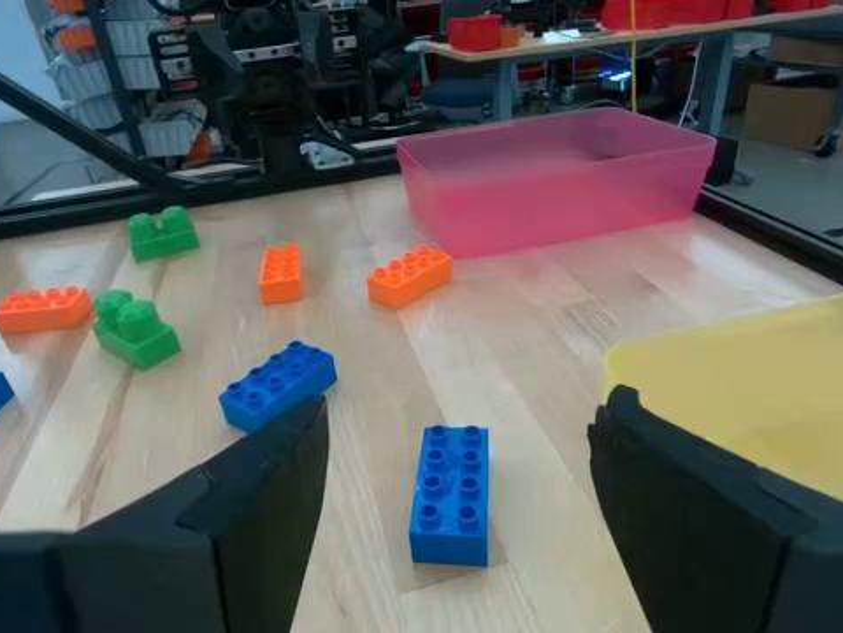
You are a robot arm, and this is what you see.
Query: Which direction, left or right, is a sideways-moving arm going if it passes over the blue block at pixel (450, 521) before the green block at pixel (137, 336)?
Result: left
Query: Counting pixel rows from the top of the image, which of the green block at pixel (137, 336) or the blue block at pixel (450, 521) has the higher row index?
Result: the blue block
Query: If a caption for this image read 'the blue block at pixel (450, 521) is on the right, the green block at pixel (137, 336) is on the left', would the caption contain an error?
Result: no
